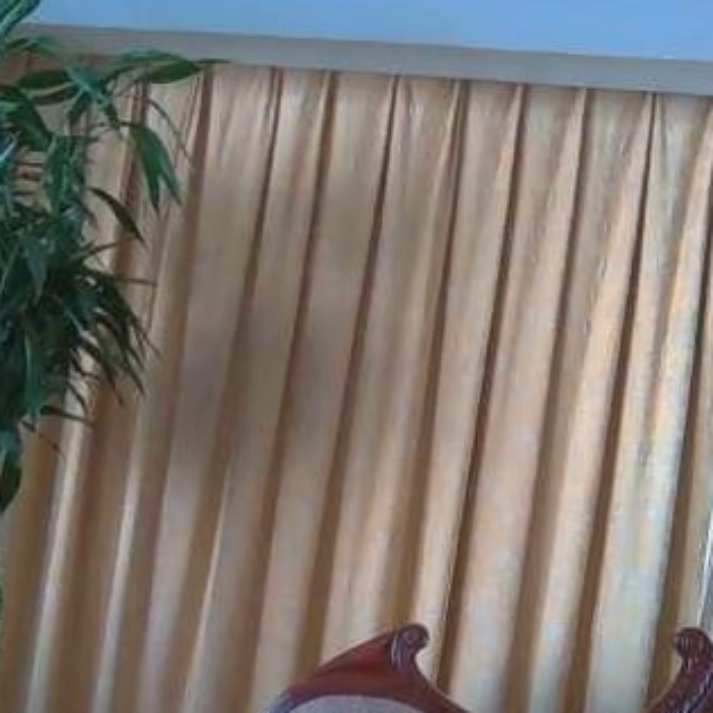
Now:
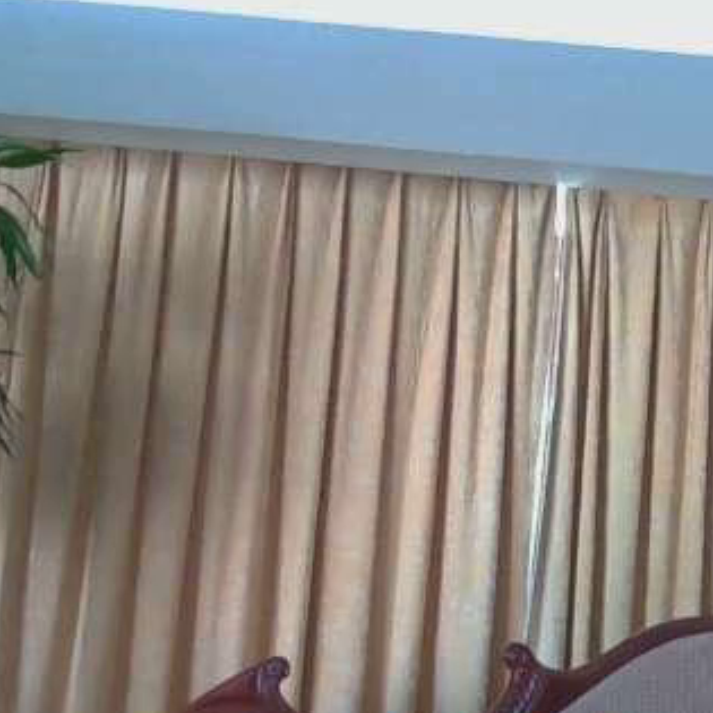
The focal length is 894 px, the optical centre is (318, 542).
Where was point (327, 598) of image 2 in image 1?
[474, 563]
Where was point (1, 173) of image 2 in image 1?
[151, 90]
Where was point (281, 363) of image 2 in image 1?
[438, 303]
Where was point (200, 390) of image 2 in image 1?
[348, 331]
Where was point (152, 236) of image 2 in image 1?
[305, 163]
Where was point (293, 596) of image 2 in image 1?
[437, 559]
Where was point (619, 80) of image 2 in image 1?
out of view
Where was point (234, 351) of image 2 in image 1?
[387, 290]
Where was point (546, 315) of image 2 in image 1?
out of view
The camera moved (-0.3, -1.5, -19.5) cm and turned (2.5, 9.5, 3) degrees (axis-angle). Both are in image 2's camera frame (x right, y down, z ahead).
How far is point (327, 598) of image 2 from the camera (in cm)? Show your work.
In image 1: (474, 563)
Lens distortion: small
With the camera's turn undone = (474, 563) rotated by (-2.5, -9.5, -3) degrees = (326, 597)
Disparity in x = 326 - 327 = -1 px, too small to triangulate
Depth by eye ≈ 259.9 cm
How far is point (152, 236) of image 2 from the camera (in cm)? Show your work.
In image 1: (305, 163)
Lens distortion: small
With the camera's turn undone = (305, 163) rotated by (-2.5, -9.5, -3) degrees = (138, 207)
Disparity in y = 207 - 236 = -29 px
Pixels from centre = 207 - 542 = -335 px
Depth = (focal length * move down - pixels from centre * move ahead) / disparity = (894 * (-1.5) - (-335) * (-19.5)) / (-29) = (-1341 - 6532.5) / (-29) = -7873.5 / (-29) = 271.5 cm
